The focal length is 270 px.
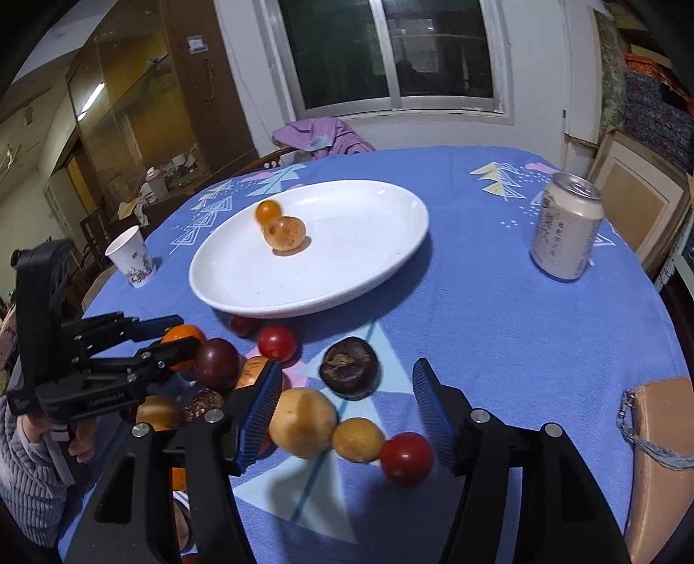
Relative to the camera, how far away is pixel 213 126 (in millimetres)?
979

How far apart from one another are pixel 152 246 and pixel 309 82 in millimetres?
1294

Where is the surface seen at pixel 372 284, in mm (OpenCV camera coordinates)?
(17, -8, 192)

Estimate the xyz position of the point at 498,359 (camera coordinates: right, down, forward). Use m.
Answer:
(0.107, 0.046, 0.166)

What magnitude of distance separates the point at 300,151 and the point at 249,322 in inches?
47.13

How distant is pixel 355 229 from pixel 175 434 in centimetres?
27.5

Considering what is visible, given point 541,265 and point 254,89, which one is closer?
point 541,265

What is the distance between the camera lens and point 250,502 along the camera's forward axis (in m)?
0.12

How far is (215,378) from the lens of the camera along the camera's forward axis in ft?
0.55

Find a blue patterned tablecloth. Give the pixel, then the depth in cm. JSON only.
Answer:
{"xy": [498, 326], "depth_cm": 18.6}

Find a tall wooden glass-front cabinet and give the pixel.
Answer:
[143,100]

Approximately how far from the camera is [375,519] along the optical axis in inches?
4.34

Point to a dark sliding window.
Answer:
(390,48)

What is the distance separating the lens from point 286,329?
7.64 inches

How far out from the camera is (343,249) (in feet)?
0.92

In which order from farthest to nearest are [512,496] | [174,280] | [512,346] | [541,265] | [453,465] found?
[174,280] → [541,265] → [512,346] → [512,496] → [453,465]

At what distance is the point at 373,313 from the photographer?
0.22 m

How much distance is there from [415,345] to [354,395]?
0.198ft

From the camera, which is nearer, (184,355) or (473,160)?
(184,355)

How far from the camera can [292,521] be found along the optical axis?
0.378ft
